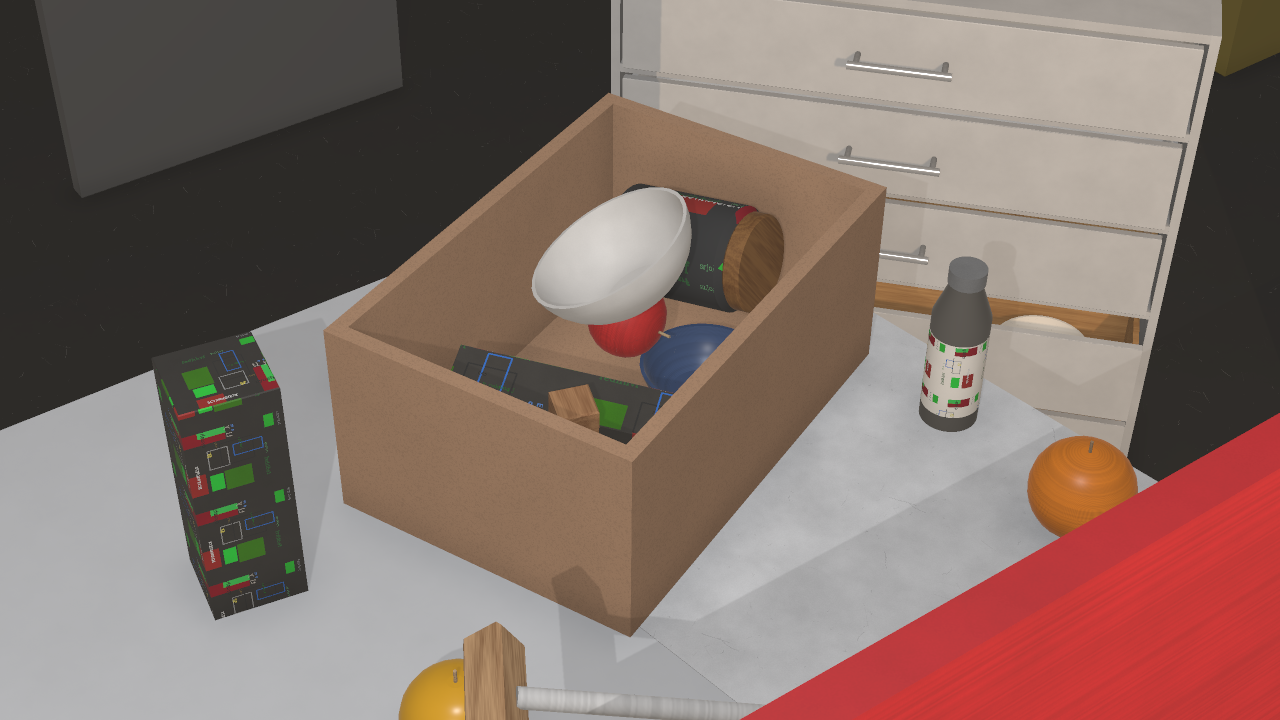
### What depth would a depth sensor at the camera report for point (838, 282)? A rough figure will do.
1.5 m

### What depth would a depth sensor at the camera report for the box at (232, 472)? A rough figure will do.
1.3 m

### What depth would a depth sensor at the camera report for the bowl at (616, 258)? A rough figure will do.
1.6 m

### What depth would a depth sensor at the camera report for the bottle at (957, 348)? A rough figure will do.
1.5 m

